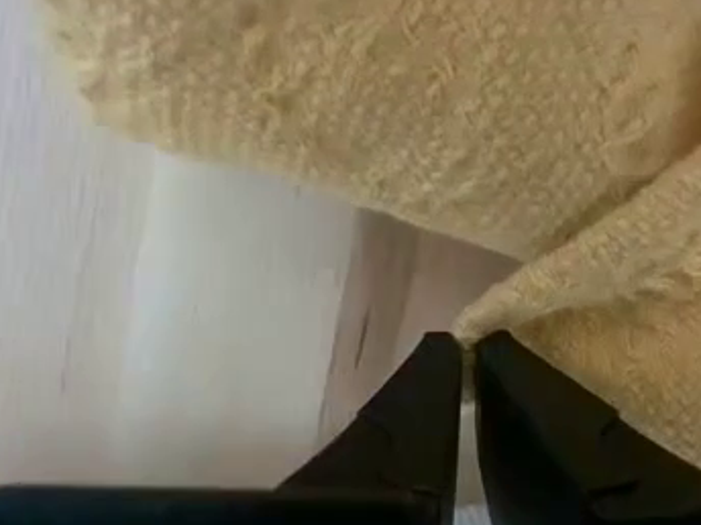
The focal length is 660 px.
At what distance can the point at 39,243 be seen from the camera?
5.50 inches

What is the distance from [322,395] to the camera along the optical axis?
0.134 meters

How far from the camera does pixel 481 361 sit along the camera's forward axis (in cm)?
9.3

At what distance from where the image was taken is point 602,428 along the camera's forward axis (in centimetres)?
6.9

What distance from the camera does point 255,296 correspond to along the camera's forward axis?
13.4cm

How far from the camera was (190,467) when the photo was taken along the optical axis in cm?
14.1

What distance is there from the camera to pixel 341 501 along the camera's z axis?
36 millimetres

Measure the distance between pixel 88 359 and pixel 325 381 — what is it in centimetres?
5.1

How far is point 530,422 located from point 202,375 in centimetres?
8.3

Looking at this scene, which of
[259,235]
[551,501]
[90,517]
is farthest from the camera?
[259,235]

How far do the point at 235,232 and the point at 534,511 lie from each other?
0.273ft

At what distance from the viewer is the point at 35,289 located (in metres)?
0.141

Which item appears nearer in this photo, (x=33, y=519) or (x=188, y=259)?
(x=33, y=519)

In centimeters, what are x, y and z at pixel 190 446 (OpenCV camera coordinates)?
(-3.3, 3.9, 14.0)

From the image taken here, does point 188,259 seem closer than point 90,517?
No

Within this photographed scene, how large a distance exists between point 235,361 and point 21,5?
8.4 centimetres

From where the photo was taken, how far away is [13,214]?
0.459 feet

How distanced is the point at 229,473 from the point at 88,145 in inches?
2.87

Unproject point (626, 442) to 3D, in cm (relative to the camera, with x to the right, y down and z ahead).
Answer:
(2.8, 1.8, 6.6)

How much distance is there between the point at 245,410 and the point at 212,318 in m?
0.020

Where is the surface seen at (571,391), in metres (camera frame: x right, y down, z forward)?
(0.027, 0.016, 0.079)

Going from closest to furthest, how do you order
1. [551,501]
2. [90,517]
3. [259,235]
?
[90,517], [551,501], [259,235]

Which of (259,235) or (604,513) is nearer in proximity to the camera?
(604,513)
